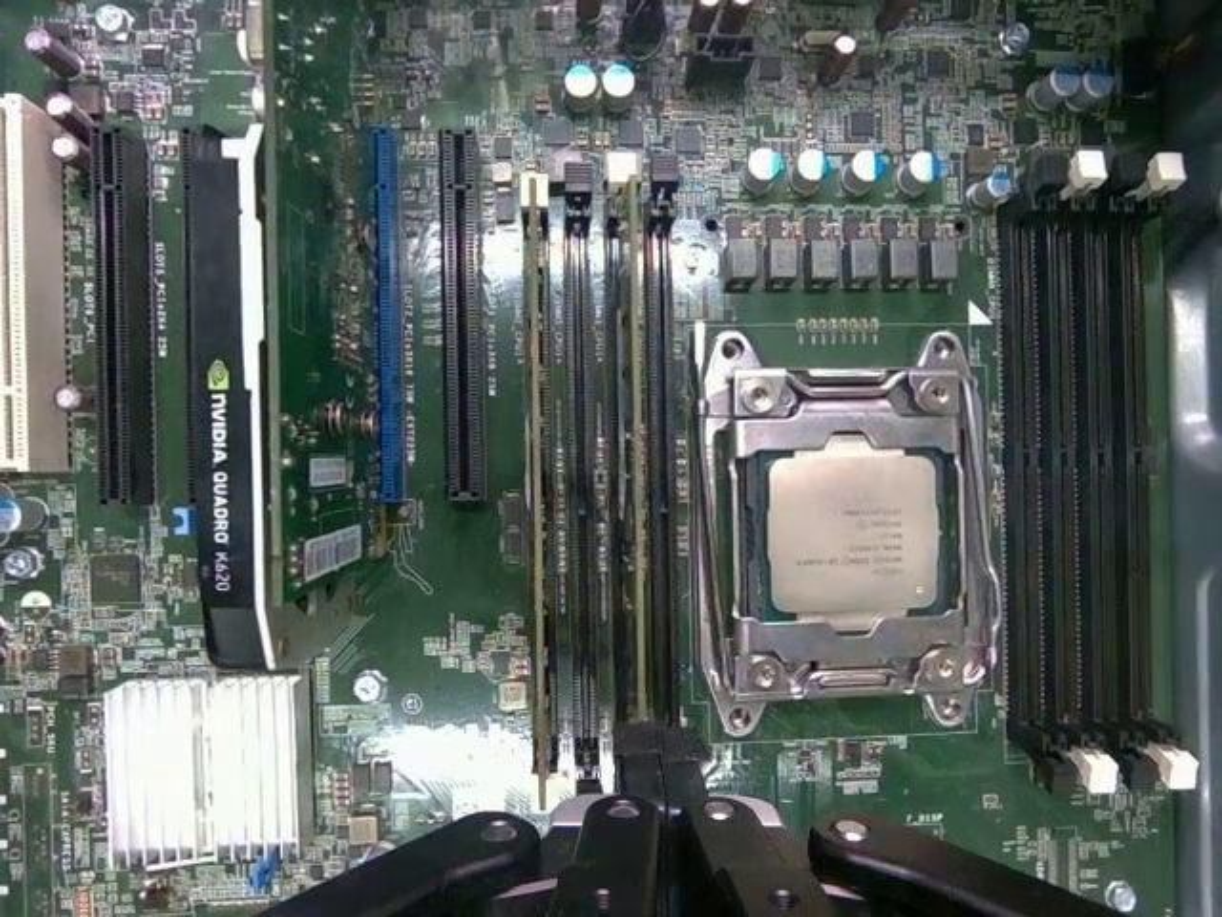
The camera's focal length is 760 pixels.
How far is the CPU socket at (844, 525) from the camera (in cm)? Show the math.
Physical span ≈ 7.6 cm
Edges: (694, 531), (985, 520)
Span in pixels = √((985 − 694)² + (531 − 520)²) = 291 px
Depth = focal length × physical span / span in pixels = 760 × 7.6 / 291 = 19.8 cm
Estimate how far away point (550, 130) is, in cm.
19.0
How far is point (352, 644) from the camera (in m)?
0.188
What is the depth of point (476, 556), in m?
0.190
